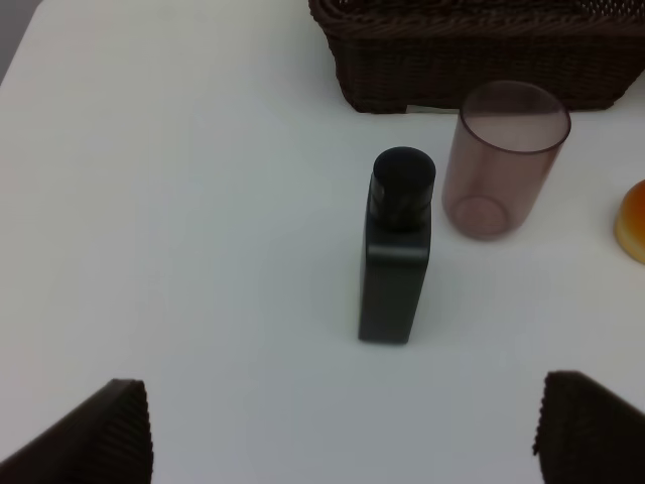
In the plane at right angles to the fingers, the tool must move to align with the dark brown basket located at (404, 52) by 2 inches right and 1 inch up.
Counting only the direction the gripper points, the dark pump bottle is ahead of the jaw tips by 7 inches.
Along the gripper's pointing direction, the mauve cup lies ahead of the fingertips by 12 inches.
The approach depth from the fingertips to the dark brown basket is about 14 inches.
